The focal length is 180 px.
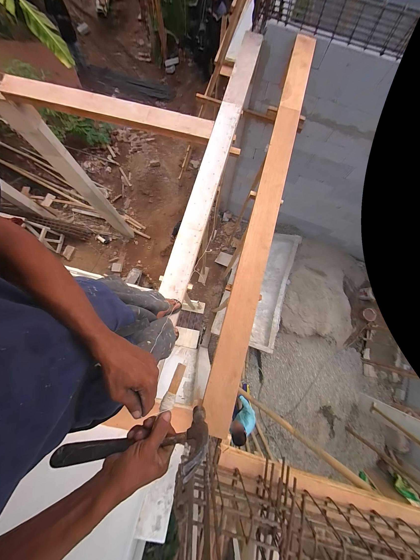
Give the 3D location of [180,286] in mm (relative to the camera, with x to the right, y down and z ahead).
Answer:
(-210, 43, 1296)

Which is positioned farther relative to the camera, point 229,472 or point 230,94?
point 230,94

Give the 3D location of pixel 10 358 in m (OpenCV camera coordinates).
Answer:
(-0.197, 0.077, 0.177)

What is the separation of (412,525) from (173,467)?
4.539 feet

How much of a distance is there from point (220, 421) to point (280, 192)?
62.00 inches

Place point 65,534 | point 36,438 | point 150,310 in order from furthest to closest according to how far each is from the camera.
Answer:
point 150,310 > point 65,534 > point 36,438

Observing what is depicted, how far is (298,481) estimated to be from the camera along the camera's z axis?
104.0 centimetres

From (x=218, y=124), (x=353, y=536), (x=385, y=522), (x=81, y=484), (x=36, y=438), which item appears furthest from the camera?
(x=218, y=124)

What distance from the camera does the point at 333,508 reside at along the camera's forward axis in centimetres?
99.6

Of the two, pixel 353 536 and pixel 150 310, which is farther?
pixel 353 536

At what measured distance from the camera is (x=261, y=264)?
1263 millimetres

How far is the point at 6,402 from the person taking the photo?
0.550 ft

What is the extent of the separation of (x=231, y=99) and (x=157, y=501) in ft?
9.946

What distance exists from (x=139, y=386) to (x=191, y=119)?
1.992 metres

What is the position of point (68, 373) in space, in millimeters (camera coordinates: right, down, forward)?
(-199, 132, 254)

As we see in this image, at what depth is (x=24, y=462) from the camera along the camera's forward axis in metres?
0.179

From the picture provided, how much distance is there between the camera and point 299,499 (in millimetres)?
954

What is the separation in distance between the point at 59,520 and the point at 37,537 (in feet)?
0.072

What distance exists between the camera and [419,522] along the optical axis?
1051 millimetres

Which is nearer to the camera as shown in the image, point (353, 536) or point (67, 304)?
point (67, 304)

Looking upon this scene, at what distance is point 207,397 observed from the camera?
3.511 ft

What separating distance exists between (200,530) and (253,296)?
1086 mm

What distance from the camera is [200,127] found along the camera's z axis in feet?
5.068
